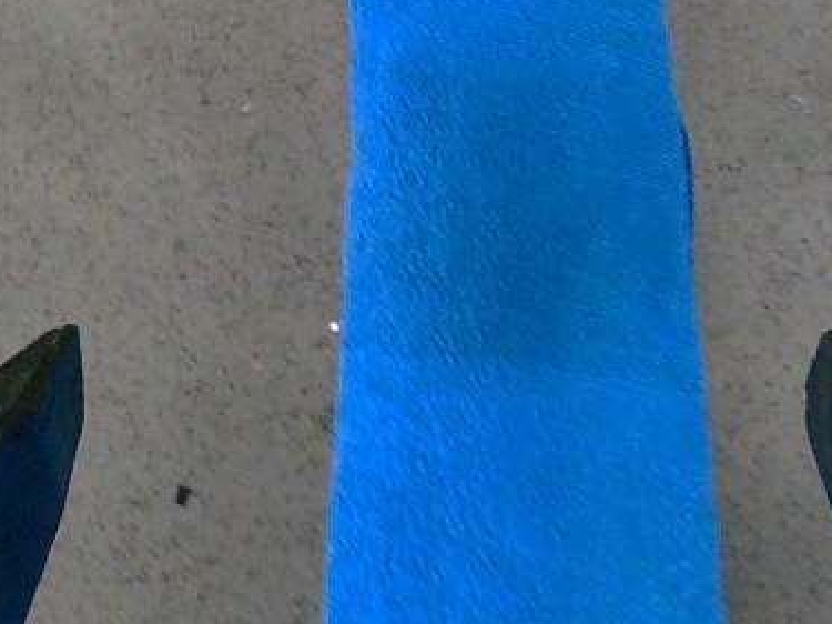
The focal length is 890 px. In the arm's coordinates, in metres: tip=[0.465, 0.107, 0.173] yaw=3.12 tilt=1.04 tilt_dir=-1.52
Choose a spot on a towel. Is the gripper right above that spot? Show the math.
Towel: at (522, 538)
Where the gripper would land: (446, 526)
Error right in the image ~ 0.018 m
Error up in the image ~ -0.003 m
Image right, in the arm's axes = (cos(yaw), sin(yaw)) = (cos(3.12), sin(3.12)) = (-1.000, 0.022)
Image up, in the arm's axes = (-sin(yaw), cos(yaw)) = (-0.022, -1.000)
Move = error right * image right + error up * image up = 0.018 * (-1.000, 0.022) + (-0.003) * (-0.022, -1.000) = (-0.018, 0.003) m
Target = tip + move = (0.465, 0.107) + (-0.018, 0.003) = (0.447, 0.110) m
Length of the move = sqrt((-0.018)**2 + 0.003**2) = 0.018 m
Lined up (within 0.02 m)? 0.018 < 0.02, so yes
